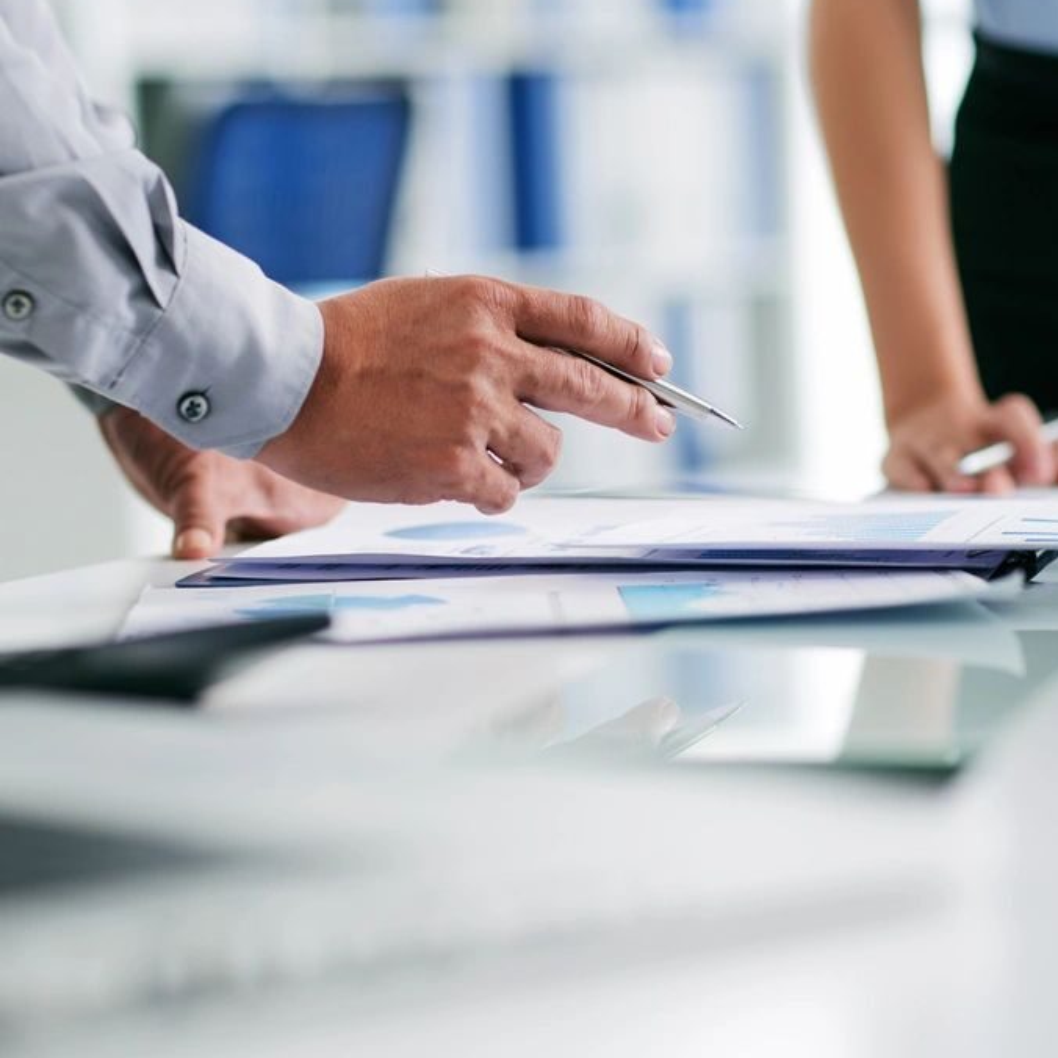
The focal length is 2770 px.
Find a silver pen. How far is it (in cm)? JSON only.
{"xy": [651, 385], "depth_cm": 104.8}
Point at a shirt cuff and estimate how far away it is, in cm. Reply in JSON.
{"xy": [223, 352], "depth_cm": 102.6}
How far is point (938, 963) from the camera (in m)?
0.626
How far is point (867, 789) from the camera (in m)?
0.702
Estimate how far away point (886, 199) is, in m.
1.464
